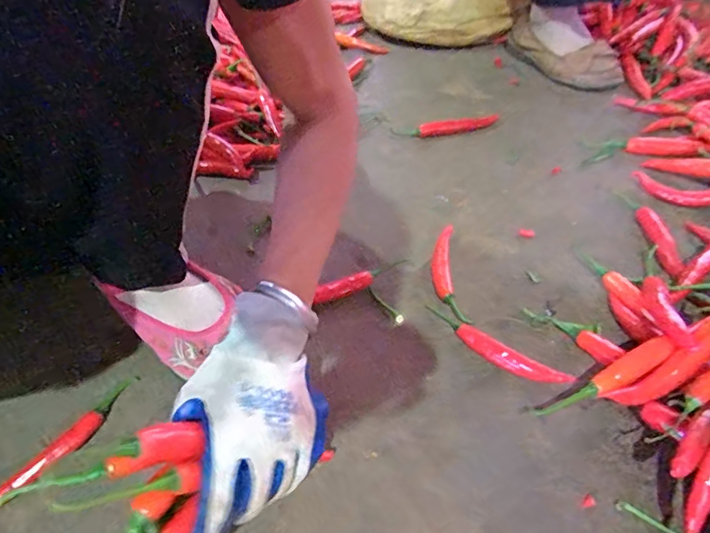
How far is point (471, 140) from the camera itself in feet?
2.269

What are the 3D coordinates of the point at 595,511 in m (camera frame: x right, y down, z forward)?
(0.172, 0.175, 0.336)

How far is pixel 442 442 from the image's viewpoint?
38.2cm

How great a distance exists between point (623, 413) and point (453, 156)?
0.405 m

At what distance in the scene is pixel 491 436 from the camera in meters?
0.382

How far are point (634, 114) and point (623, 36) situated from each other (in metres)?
0.243

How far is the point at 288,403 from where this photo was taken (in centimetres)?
31.5

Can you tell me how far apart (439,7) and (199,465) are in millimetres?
874

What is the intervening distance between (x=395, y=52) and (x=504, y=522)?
0.859 m

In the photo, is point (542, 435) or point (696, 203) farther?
point (696, 203)

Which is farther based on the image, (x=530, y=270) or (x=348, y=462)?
(x=530, y=270)

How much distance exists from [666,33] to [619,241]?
52.6 cm

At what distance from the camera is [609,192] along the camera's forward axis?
1.911ft

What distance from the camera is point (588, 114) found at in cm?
73.2

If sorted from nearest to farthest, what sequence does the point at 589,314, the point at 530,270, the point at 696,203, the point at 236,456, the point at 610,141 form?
the point at 236,456 → the point at 589,314 → the point at 530,270 → the point at 696,203 → the point at 610,141

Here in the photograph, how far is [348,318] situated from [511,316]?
15.8 cm

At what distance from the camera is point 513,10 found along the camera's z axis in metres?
0.861

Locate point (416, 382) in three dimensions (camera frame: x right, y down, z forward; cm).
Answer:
(5.5, 10.4, 42.1)

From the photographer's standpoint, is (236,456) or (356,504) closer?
(236,456)

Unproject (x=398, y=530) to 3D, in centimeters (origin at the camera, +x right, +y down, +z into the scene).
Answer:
(3.1, 18.8, 33.6)

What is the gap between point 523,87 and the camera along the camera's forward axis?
0.803 m

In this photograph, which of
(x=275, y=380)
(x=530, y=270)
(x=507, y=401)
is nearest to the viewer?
(x=275, y=380)

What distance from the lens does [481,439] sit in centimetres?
38.1
